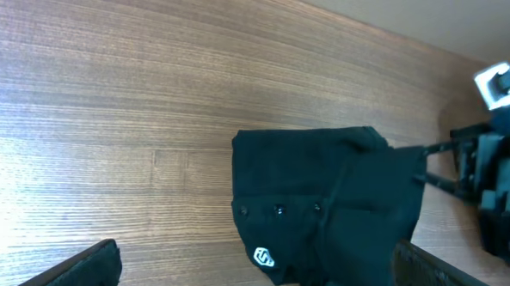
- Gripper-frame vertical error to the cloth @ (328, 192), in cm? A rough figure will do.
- down: 11 centimeters
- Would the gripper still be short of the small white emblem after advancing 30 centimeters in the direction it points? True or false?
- false
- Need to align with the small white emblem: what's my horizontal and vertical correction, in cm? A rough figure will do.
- right: 1 centimeter and down: 17 centimeters
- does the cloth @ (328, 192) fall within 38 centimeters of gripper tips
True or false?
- true
